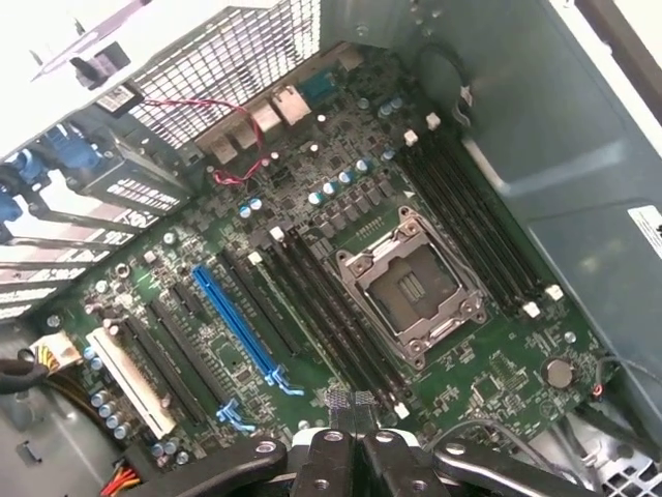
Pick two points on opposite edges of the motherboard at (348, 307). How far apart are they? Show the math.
True size ≈ 31.0 cm
Edges: (146, 447), (501, 202)
Size in pixels = √((501 − 146)² + (447 − 202)²) = 431 px
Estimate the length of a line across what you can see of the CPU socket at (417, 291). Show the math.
True size ≈ 8.2 cm
Edges: (379, 240), (448, 332)
Size in pixels = √((448 − 379)² + (332 − 240)²) = 115 px
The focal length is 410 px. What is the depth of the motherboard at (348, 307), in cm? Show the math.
Depth = focal length × true size ÷ size in pixels = 410 × 31.0 ÷ 431 = 29.5 cm
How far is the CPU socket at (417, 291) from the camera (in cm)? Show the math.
Depth = focal length × true size ÷ size in pixels = 410 × 8.2 ÷ 115 = 29.2 cm
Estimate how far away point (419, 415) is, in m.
0.294
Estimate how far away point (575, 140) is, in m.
0.202
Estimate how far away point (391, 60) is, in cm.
30.1
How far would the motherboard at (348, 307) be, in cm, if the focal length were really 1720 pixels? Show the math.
Depth = focal length × true size ÷ size in pixels = 1720 × 31.0 ÷ 431 = 123.7 cm
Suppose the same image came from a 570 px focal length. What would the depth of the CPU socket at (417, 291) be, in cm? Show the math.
Depth = focal length × true size ÷ size in pixels = 570 × 8.2 ÷ 115 = 40.6 cm
